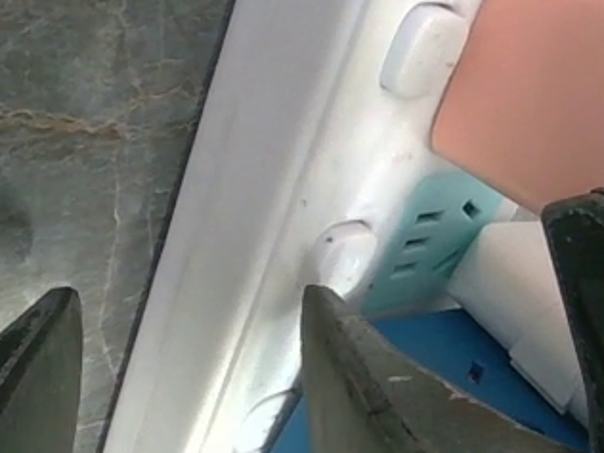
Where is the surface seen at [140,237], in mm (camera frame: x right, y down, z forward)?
(-33, 2, 163)

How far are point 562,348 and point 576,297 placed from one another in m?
0.037

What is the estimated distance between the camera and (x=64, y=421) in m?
0.119

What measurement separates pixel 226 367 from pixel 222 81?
0.176 ft

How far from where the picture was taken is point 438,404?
3.74 inches

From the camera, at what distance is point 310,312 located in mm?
134

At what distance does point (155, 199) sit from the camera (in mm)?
160

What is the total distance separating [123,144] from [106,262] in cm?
2.7

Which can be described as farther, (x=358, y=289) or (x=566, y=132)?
(x=358, y=289)

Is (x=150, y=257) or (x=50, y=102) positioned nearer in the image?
(x=50, y=102)

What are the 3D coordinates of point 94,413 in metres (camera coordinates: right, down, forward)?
(-0.048, 0.043, 0.185)

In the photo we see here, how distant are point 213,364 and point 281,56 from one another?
0.059 m

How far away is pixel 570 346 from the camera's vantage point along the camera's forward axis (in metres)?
0.161

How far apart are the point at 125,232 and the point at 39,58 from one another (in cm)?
4.5

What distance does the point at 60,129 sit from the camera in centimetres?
13.5

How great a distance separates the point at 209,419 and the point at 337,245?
44 mm

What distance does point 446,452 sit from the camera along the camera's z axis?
8.0 cm

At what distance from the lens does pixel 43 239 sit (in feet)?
0.480

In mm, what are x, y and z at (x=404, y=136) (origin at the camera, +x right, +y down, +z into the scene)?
(17, -16, 148)

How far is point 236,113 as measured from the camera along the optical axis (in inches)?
5.68

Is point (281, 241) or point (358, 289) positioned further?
point (358, 289)
